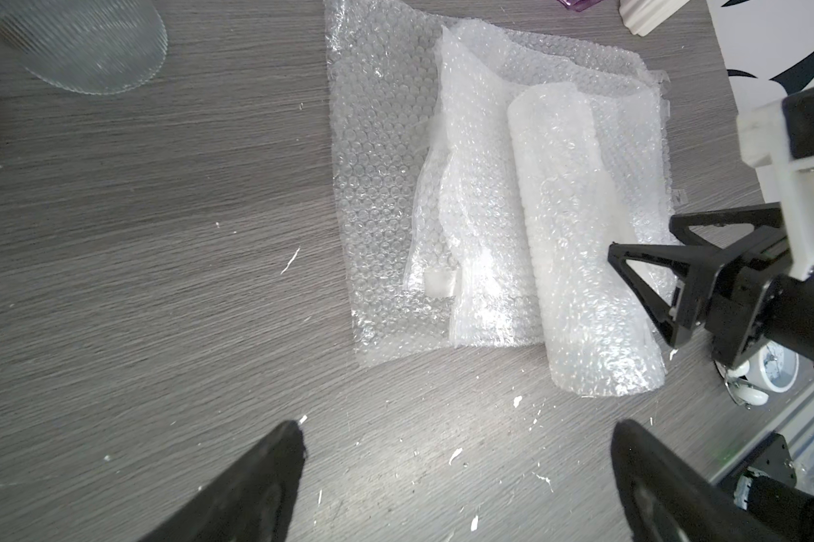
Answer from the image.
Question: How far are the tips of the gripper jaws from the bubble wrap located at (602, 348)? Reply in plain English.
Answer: Around 22.2 cm, I'd say.

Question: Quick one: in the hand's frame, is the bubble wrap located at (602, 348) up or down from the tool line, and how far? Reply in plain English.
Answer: The gripper should go 10.1 cm down.

